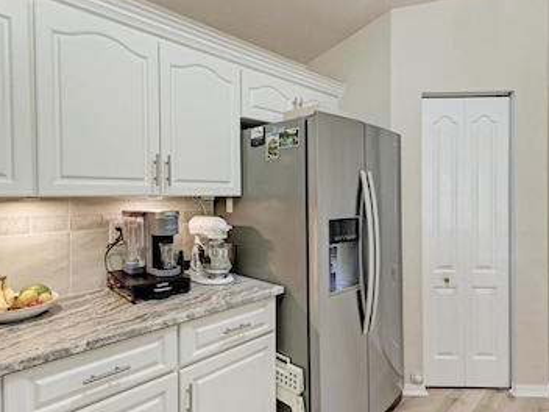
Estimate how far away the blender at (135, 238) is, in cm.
183.7
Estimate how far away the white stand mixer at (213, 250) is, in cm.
195.4
